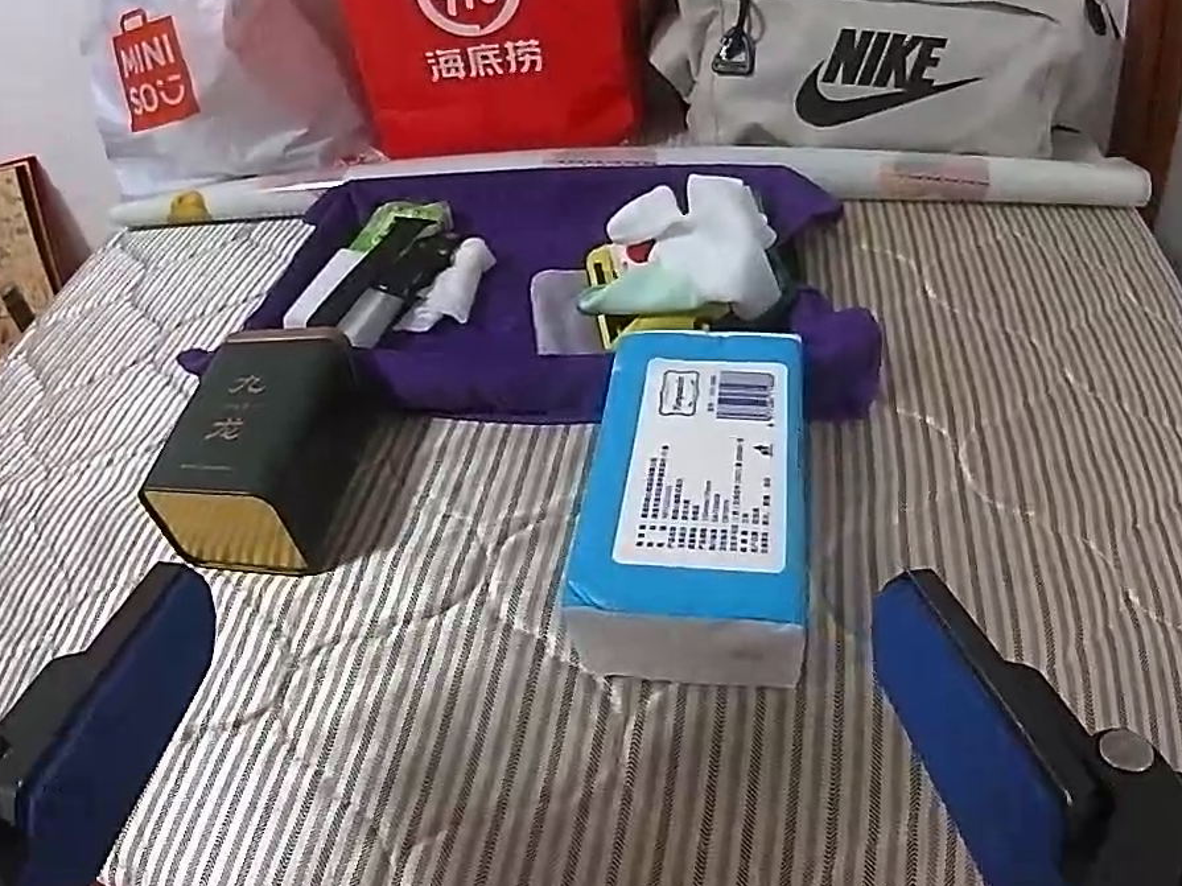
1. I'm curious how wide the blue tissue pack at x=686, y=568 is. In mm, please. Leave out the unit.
89
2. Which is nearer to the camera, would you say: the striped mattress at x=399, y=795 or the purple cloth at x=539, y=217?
striped mattress
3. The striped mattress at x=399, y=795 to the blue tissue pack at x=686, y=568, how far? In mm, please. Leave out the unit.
149
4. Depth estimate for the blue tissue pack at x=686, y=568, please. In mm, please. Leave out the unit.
287
